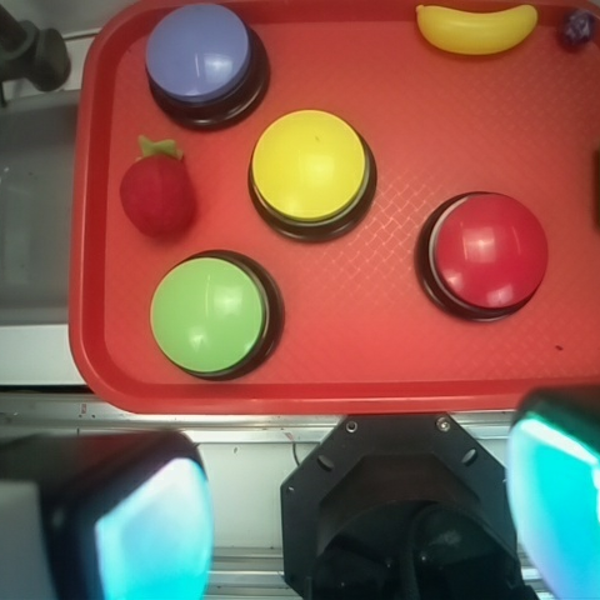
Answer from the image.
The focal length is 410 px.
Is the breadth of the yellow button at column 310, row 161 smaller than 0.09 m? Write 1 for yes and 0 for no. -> 1
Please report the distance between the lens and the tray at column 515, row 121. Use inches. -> 11.5 in
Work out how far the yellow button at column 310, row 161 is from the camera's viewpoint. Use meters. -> 0.249 m
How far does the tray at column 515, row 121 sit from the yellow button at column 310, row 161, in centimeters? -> 15.6 cm
